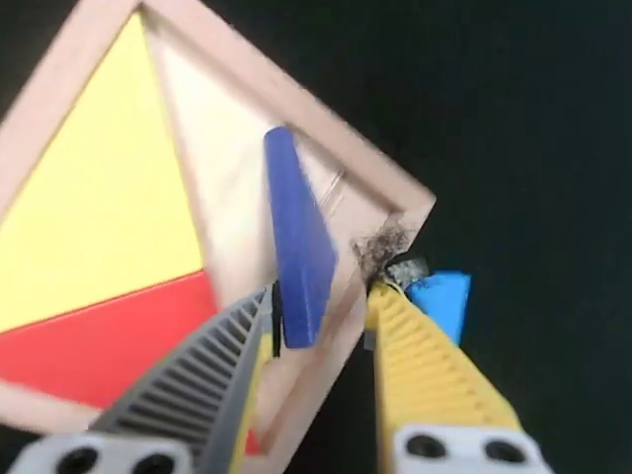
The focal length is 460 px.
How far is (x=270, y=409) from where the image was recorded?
0.16 meters

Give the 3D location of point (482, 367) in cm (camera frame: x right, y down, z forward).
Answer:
(7.3, 5.7, 20.6)

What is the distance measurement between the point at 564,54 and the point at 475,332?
0.12m

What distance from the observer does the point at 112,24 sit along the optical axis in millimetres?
114

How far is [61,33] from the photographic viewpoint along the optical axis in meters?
0.11

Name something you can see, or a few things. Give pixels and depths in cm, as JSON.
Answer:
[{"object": "tray", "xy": [54, 74], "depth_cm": 11.2}]

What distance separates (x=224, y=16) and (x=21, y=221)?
0.08m

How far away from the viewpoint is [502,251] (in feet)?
0.65

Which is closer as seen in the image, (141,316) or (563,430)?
(141,316)

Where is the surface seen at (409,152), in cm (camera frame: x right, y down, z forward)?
(3.4, -3.1, 16.9)

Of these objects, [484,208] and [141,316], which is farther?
[484,208]

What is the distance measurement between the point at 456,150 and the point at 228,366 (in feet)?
0.41

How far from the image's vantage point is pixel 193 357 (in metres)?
0.10

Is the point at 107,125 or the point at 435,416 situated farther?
the point at 107,125

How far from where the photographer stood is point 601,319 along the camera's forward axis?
23.9 centimetres

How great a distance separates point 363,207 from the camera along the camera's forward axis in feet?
0.53

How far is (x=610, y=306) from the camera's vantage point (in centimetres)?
24.1

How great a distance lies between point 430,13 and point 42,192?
0.451 ft
